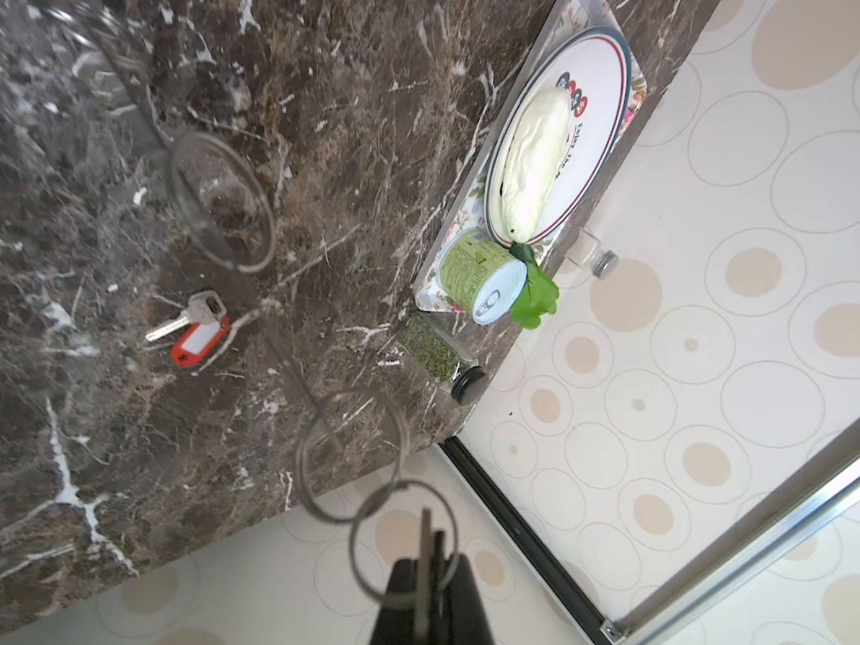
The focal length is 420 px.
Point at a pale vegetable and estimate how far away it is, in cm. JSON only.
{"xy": [540, 135], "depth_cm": 35.2}
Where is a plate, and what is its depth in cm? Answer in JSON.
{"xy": [586, 67], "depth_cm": 38.3}
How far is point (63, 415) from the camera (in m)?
0.280
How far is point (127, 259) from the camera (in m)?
0.246
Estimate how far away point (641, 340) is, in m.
0.625
